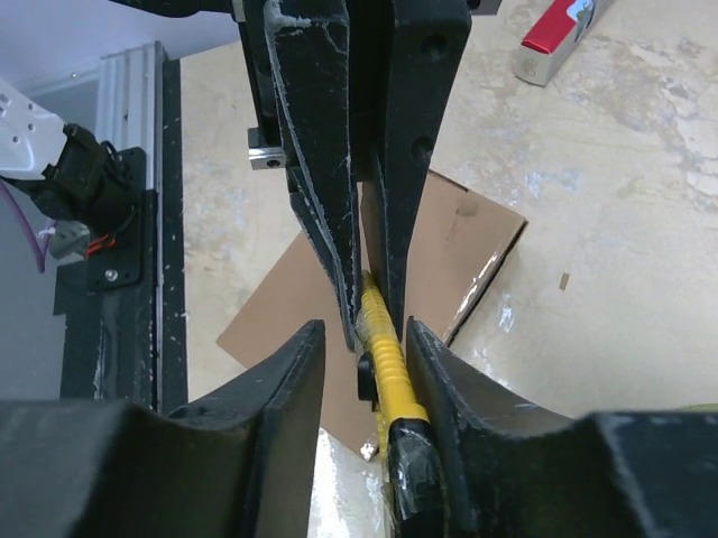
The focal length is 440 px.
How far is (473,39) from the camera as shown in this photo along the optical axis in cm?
57.4

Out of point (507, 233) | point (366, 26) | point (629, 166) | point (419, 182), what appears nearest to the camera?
point (366, 26)

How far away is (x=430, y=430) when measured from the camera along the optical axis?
93 mm

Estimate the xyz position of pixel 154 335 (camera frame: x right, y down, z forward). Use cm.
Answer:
(-24.6, 6.9, 50.5)

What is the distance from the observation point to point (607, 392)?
406 mm

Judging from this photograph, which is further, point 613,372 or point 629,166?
point 629,166

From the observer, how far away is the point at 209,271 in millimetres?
521

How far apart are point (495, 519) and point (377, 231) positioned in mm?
116

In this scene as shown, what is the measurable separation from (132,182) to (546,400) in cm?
55.5

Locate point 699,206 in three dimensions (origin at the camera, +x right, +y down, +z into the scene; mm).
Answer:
(342, -71, 449)

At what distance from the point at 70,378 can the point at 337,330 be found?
0.330 m

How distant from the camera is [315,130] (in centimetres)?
13.3

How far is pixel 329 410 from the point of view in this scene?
0.379m

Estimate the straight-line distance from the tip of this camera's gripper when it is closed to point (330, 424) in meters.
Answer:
0.252

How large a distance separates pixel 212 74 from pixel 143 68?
0.118m

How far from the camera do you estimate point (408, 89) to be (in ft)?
0.424

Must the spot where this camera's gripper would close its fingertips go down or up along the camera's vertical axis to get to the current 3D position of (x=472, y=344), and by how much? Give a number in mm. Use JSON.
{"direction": "down", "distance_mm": 51}

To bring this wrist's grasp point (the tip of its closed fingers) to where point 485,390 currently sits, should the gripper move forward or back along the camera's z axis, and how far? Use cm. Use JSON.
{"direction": "back", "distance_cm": 6.1}

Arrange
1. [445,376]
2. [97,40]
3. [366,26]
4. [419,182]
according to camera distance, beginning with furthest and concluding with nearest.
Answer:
[97,40]
[419,182]
[366,26]
[445,376]

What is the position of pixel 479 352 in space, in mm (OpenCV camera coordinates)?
(111, 76, 438)

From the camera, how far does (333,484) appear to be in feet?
1.372

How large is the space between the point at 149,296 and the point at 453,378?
1.663 ft

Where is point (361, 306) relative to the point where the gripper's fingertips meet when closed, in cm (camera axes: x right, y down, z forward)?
(-0.1, -0.7, 1.4)

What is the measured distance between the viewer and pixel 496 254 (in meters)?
0.404

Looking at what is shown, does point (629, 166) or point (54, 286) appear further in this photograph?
point (54, 286)

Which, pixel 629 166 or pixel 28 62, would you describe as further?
pixel 28 62

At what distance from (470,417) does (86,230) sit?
619 mm
